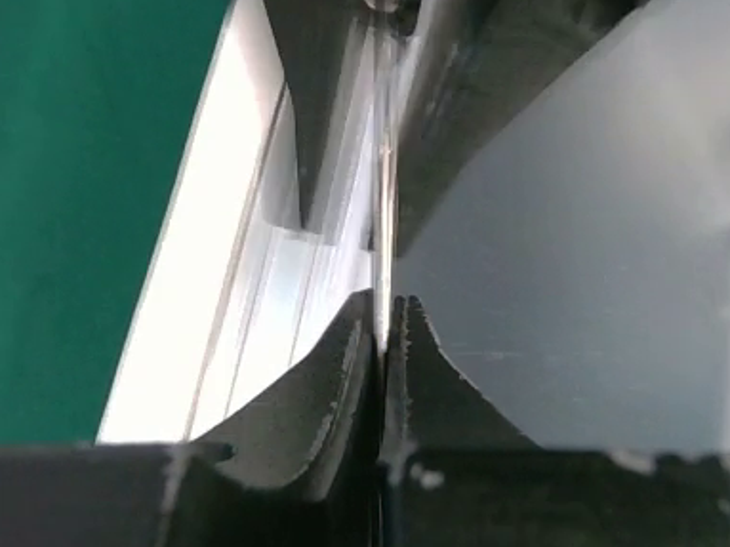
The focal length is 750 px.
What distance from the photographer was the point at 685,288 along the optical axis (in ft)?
2.097

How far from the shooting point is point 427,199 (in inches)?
5.39

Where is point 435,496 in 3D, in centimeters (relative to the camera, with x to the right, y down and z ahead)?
(0.3, 1.0, 3.3)

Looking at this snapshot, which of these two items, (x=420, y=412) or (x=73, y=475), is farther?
(x=420, y=412)

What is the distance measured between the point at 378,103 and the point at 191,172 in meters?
0.135

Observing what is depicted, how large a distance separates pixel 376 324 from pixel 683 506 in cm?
9.3

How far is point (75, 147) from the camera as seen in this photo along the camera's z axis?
36.4 centimetres

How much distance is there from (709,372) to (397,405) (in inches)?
24.89

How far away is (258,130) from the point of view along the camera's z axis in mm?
421

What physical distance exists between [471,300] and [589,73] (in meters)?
0.238

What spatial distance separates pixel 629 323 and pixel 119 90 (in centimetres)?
41.9

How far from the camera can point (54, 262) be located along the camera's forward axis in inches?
13.91

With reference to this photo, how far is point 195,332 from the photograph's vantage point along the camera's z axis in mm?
389

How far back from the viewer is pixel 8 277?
1.123 feet

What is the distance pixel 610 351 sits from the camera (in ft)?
1.882

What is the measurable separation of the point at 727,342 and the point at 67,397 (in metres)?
0.560

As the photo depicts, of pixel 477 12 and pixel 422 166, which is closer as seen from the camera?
pixel 477 12

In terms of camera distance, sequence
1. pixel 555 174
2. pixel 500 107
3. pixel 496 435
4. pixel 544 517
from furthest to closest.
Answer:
pixel 555 174
pixel 500 107
pixel 496 435
pixel 544 517

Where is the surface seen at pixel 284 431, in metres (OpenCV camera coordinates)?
(-0.008, 0.017, 0.083)

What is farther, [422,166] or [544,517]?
[422,166]

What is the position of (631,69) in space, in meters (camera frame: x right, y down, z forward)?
(0.234, -0.179, 0.633)

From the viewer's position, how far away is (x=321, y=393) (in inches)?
3.72

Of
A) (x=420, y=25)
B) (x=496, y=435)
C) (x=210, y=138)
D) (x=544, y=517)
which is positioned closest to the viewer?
(x=544, y=517)
